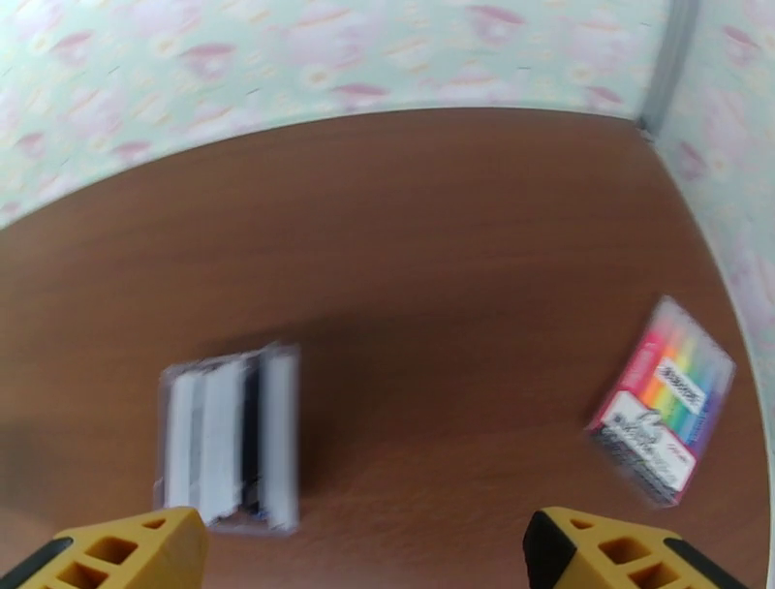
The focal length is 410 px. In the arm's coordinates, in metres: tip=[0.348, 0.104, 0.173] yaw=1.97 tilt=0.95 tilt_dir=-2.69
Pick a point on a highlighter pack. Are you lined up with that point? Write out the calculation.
Highlighter pack: pixel (655, 421)
Where the gripper would land if it went straight down: (408, 517)
Gap right in the picture ≈ 0.176 m
Gap up in the picture ≈ 0.043 m
Picture right, in the arm's axes = (cos(yaw), sin(yaw)) = (cos(1.97), sin(1.97)) = (-0.389, 0.921)
Picture up, in the arm's axes = (-sin(yaw), cos(yaw)) = (-0.921, -0.389)
Move = gap right × picture right + gap up × picture up = 0.176 × (-0.389, 0.921) + 0.043 × (-0.921, -0.389) = (-0.108, 0.145) m
Target = tip + move = (0.348, 0.104) + (-0.108, 0.145) = (0.240, 0.249) m
Distance to move = √((-0.108)² + 0.145²) = 0.181 m
Lined up (within 0.02 m)? 0.181 ≥ 0.02, so no
